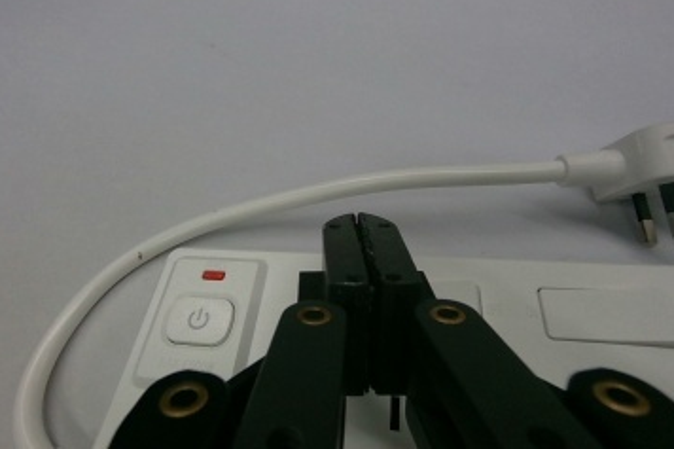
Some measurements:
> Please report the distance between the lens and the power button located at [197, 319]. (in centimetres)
About 10.8 cm.
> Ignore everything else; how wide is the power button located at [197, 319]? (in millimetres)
About 12 mm.
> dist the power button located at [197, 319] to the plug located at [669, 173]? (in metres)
About 0.137 m.
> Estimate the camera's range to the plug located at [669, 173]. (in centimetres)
About 11.6 cm.
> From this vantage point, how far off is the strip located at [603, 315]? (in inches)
About 3.9 in.
